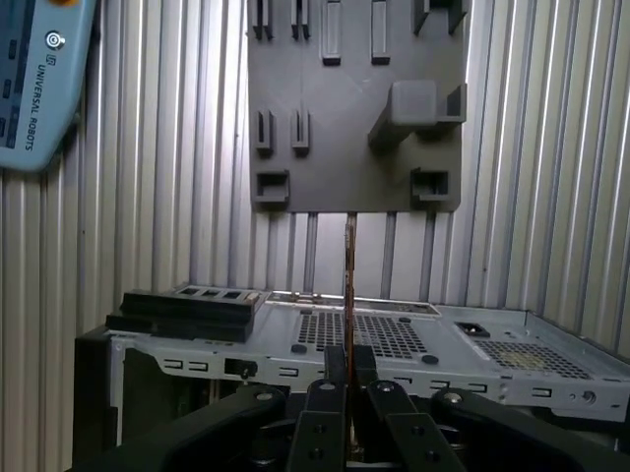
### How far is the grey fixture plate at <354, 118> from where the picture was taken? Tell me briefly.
Roughly 0.374 metres.

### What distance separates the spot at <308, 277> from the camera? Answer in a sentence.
That's 0.393 metres.

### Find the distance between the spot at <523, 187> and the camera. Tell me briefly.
Around 0.382 metres.

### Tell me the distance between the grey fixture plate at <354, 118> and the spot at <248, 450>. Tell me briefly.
~0.325 metres

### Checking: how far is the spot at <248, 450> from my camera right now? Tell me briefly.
Maybe 0.104 metres.

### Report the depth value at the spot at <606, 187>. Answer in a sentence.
That's 0.379 metres.

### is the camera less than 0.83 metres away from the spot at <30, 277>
yes

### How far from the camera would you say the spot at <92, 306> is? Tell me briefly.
Around 0.400 metres.

